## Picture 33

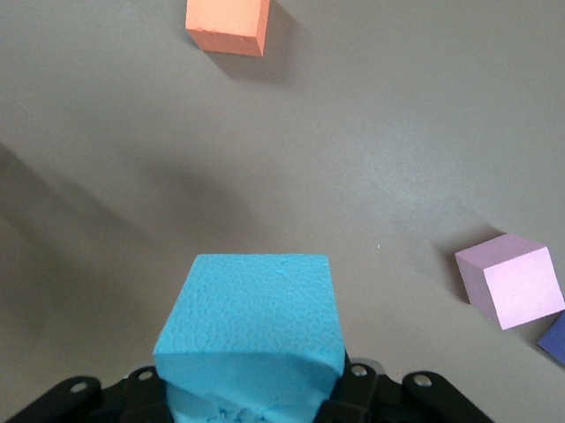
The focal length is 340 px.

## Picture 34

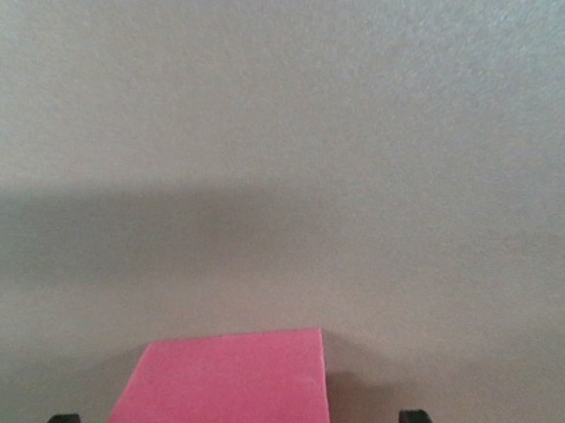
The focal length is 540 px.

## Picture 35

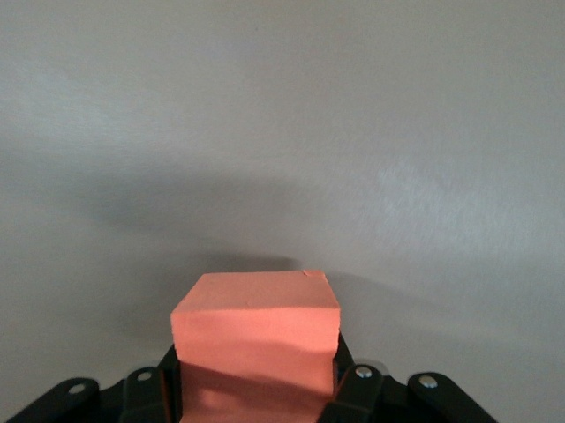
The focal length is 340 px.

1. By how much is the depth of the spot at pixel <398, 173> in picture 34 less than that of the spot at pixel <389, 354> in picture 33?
0.21 meters
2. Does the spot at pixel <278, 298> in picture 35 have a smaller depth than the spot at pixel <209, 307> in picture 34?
yes
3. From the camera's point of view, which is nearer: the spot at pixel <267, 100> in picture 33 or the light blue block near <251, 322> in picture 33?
the light blue block near <251, 322> in picture 33
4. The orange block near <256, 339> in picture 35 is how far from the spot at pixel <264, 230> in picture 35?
0.08 meters
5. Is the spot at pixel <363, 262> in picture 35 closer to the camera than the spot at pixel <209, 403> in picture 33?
no
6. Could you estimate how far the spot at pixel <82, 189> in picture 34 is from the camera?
0.18 meters
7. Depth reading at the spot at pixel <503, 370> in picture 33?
0.38 meters
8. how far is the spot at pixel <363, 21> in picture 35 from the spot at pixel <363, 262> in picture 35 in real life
0.14 meters
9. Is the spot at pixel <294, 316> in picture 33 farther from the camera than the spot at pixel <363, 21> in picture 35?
no
